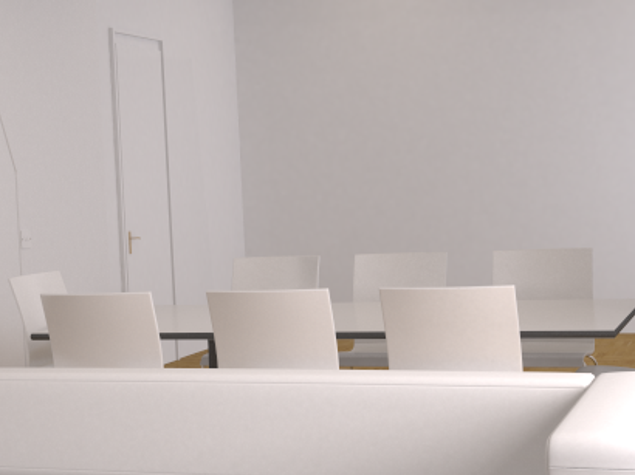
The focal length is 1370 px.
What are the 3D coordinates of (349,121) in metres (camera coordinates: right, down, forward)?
(0.26, -0.98, 11.55)

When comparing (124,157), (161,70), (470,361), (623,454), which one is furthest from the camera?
(161,70)

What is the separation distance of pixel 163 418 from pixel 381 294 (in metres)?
1.67

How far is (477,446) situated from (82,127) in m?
6.07

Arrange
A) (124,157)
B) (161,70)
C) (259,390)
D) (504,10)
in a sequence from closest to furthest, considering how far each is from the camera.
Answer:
(259,390) < (124,157) < (161,70) < (504,10)

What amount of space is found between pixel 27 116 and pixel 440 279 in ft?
9.16

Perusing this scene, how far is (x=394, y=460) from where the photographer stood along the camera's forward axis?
3143 millimetres

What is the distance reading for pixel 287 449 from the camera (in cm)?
322

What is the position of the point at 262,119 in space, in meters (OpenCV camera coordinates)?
(-0.48, -1.01, 11.78)

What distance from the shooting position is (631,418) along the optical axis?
2.56 meters

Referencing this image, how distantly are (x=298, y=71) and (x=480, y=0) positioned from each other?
164cm

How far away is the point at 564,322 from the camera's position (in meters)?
5.37

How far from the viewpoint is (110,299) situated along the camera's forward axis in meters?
5.17

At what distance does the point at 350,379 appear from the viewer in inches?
127

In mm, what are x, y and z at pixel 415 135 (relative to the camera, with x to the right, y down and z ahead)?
(803, -843, 11386)

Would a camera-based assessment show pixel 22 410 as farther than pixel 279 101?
No

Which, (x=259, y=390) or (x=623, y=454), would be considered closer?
(x=623, y=454)

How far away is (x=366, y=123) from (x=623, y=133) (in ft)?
6.78

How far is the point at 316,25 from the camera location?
11589 millimetres

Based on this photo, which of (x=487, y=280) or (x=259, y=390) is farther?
(x=487, y=280)

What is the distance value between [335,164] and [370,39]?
1.09 m

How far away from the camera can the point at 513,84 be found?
11121 millimetres

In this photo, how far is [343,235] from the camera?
11623 millimetres
